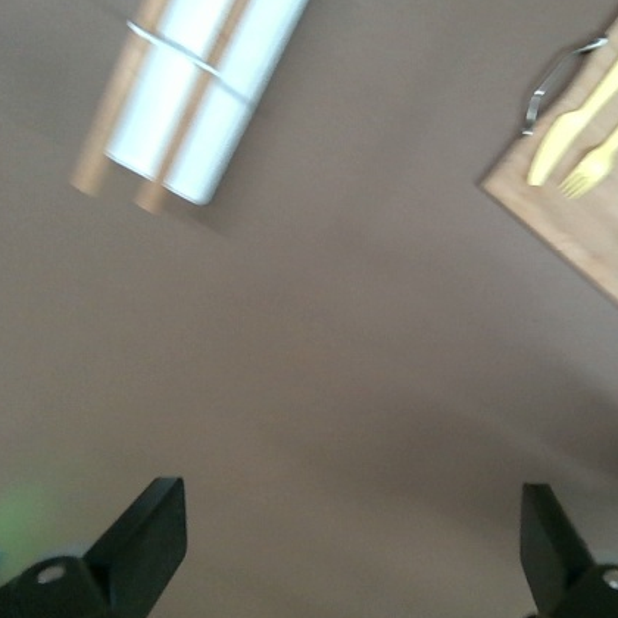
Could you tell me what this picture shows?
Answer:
A black two-fingered gripper is over a plain brownish-grey surface, with a white object crossed by two wooden bars at the upper left and a wooden board with a metal handle and yellow cutlery at the upper right.
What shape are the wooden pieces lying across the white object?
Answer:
They are long, straight, narrow bars.
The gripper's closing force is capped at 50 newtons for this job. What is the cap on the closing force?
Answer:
50 newtons
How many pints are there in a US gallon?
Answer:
8 pints
Project the fingertip-to-tray at (217, 72) vector onto the approach axis: how long is it? [cm] A rough figure will do.
Answer:
28
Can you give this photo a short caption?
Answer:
A gripper's view of a mostly bare surface with objects in the upper corners.
